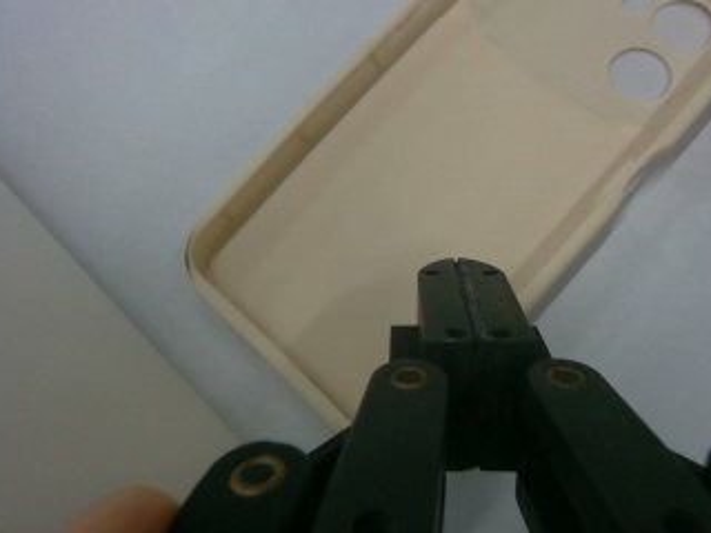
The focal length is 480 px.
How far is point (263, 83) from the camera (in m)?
0.15
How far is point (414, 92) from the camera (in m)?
0.15
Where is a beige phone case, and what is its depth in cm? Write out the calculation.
Location: (467, 152)
Edges: (376, 41), (585, 243)
Span in pixels = √((585 − 376)² + (243 − 41)²) = 291 px
Real span ≈ 8.6 cm
Distance = focal length × real span / span in pixels = 480 × 8.6 / 291 = 14.2 cm
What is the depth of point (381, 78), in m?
0.15
